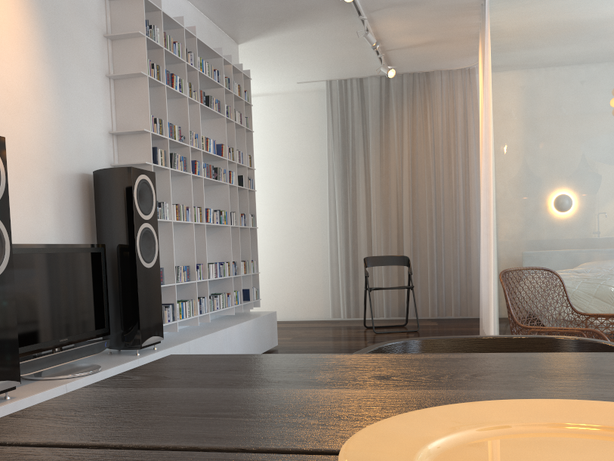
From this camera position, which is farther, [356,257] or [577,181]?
[356,257]

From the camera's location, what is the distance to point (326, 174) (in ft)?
26.7

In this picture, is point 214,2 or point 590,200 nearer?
point 590,200

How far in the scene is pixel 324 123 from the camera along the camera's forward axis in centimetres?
814

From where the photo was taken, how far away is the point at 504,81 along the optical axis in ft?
14.7

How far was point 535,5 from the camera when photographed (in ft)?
14.6

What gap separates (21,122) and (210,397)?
9.22ft

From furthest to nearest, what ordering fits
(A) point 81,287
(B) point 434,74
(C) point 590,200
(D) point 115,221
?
(B) point 434,74
(C) point 590,200
(D) point 115,221
(A) point 81,287

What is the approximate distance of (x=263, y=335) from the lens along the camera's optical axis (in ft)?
18.2

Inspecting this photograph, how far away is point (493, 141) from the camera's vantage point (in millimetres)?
4485

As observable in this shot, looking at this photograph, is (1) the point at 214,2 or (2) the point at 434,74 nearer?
(1) the point at 214,2

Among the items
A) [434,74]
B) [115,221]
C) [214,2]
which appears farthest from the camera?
[434,74]

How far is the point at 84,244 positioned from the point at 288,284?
499 cm

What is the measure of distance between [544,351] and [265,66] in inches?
246

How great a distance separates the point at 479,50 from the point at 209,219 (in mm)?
2927

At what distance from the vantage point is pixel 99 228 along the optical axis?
366cm

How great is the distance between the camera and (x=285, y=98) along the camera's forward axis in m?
8.26

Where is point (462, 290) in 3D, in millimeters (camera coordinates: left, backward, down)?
(-1740, -7394, 670)

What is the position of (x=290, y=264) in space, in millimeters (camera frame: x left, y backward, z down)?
(204, -8206, 424)

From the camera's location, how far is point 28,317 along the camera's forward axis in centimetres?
287

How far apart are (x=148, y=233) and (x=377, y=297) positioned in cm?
428

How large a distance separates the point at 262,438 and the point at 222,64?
4.96 metres

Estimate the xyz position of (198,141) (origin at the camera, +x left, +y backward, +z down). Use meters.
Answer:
(0.76, -4.79, -0.62)
